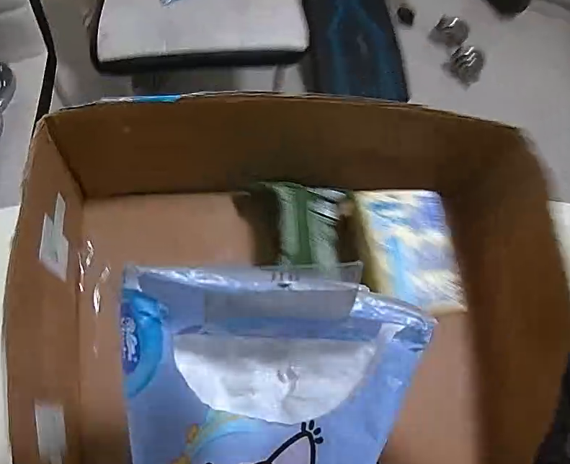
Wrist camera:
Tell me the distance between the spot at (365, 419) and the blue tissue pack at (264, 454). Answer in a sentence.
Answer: distance from the spot at (365, 419) to the blue tissue pack at (264, 454) is roughly 22 mm
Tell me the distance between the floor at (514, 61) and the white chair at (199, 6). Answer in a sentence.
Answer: distance from the floor at (514, 61) to the white chair at (199, 6) is roughly 1388 mm
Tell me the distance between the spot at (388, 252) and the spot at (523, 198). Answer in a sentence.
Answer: distance from the spot at (388, 252) to the spot at (523, 198) is roughly 111 mm
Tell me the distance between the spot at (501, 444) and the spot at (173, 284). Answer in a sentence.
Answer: distance from the spot at (501, 444) to the spot at (173, 284) is roughly 314 mm
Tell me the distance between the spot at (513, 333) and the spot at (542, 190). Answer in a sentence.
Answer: distance from the spot at (513, 333) to the spot at (542, 190) is roughly 106 mm
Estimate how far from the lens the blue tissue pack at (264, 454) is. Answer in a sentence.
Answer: Measured from the camera, the blue tissue pack at (264, 454) is 78 mm away.
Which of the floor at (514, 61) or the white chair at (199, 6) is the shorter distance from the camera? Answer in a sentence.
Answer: Between the floor at (514, 61) and the white chair at (199, 6), the one that comes first in depth is the white chair.
